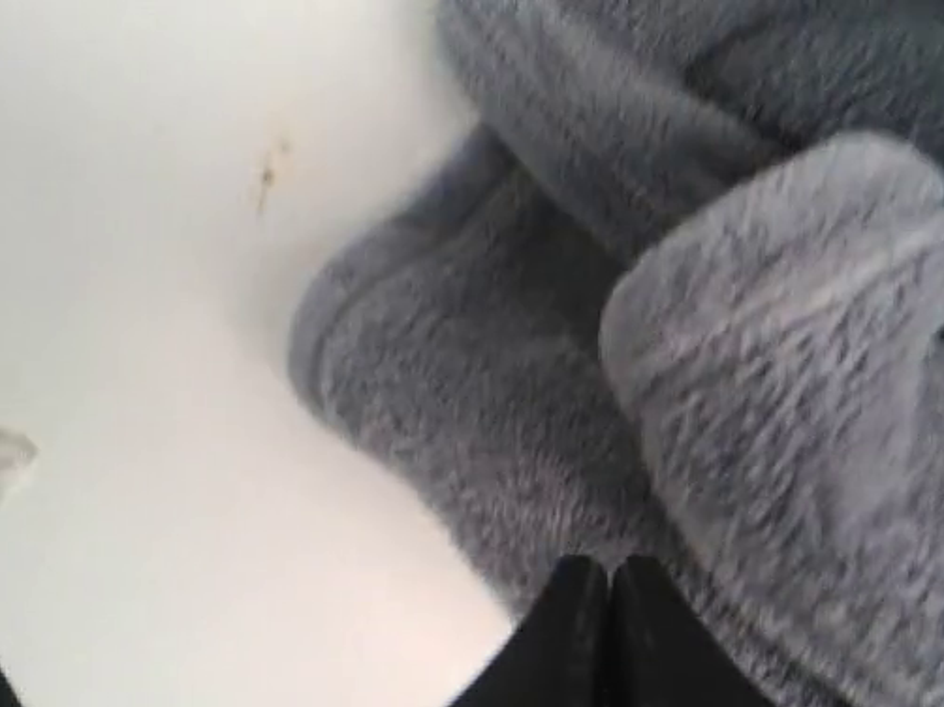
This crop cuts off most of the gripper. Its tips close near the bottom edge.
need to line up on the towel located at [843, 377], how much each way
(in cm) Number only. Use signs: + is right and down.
3.2, -3.4
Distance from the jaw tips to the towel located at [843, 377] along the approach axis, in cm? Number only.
1.8
